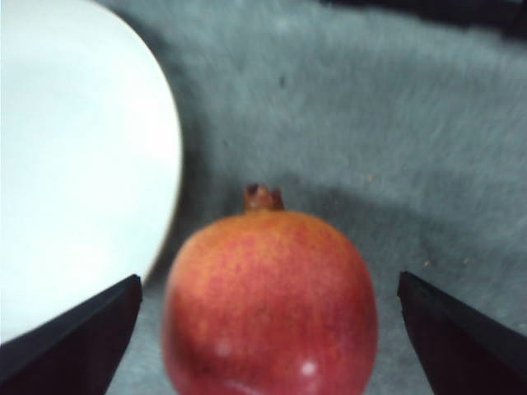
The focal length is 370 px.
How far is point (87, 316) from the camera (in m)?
0.09
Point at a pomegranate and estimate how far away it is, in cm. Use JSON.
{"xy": [269, 313], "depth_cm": 10.3}
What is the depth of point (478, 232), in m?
0.17
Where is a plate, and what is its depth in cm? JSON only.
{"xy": [92, 133], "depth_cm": 20.5}
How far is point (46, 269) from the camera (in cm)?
19.7
